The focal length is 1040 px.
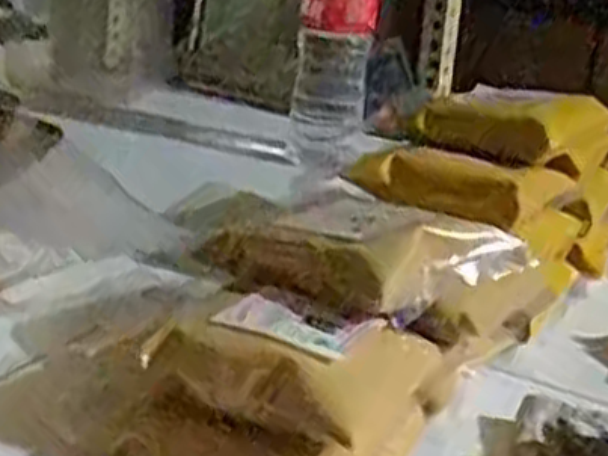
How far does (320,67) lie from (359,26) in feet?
0.162

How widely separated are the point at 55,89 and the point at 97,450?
2.107 feet

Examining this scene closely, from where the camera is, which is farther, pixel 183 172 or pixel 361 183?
pixel 183 172

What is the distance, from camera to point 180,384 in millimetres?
452

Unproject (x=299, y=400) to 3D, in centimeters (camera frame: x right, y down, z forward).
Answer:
(-0.2, 7.1, 43.4)

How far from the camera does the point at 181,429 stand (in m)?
0.450

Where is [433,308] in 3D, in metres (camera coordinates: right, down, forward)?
(0.062, 0.038, 0.497)

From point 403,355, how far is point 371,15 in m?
0.457

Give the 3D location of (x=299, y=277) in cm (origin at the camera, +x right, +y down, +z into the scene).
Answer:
(-0.2, 2.3, 49.4)

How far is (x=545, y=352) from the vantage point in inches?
23.40

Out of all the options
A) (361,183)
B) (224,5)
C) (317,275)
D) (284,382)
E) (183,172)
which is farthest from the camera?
(224,5)

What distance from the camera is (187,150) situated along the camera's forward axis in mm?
943

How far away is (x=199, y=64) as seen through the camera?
1214mm

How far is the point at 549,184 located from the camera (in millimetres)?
659

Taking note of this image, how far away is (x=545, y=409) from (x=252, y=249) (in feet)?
0.533

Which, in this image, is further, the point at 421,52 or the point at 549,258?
the point at 421,52

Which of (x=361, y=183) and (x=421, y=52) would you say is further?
(x=421, y=52)

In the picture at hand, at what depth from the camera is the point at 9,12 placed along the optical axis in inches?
36.70

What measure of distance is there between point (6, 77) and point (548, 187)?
57.6cm

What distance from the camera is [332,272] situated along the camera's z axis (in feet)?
1.590

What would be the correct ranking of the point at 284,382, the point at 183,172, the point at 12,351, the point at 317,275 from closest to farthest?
the point at 284,382 → the point at 317,275 → the point at 12,351 → the point at 183,172

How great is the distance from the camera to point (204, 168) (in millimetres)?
943

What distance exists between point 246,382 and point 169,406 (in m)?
0.037
